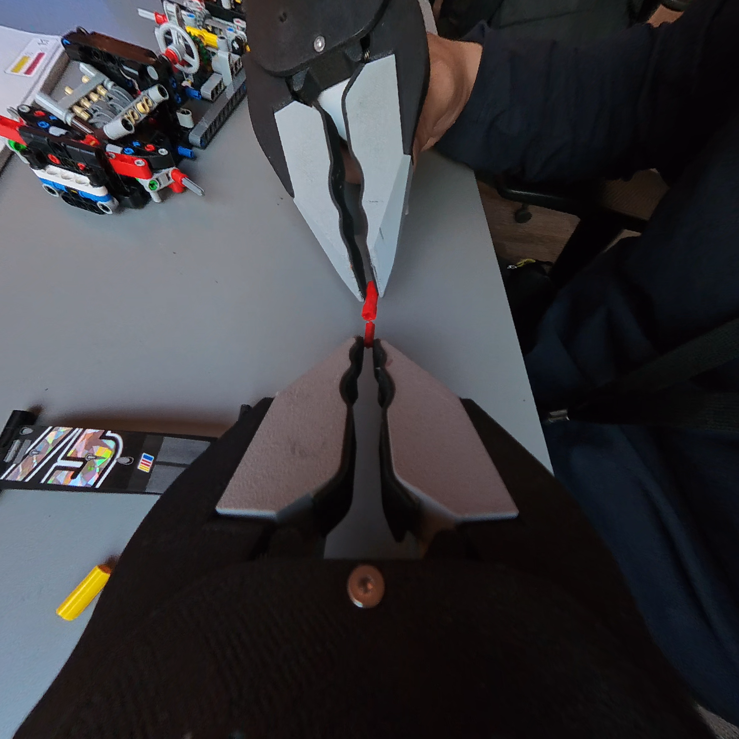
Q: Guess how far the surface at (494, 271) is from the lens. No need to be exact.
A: 0.23 meters
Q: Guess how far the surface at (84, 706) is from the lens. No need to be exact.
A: 0.04 meters
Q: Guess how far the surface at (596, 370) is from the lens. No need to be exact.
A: 0.21 meters
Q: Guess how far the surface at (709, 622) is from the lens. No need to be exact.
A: 0.15 meters
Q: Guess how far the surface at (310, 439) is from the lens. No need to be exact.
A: 0.08 meters
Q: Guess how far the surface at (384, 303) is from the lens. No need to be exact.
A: 0.20 meters
